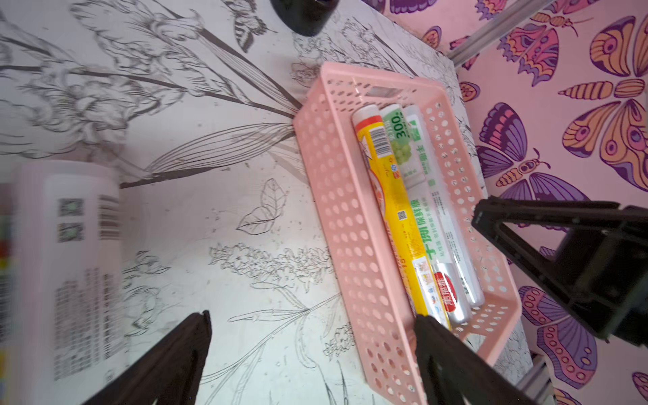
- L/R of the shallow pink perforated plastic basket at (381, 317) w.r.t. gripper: Right.
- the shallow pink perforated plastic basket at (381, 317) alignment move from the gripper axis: Right: 6.4 centimetres, then down: 10.0 centimetres.
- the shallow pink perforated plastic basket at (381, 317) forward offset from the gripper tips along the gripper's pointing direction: 8.0 centimetres.
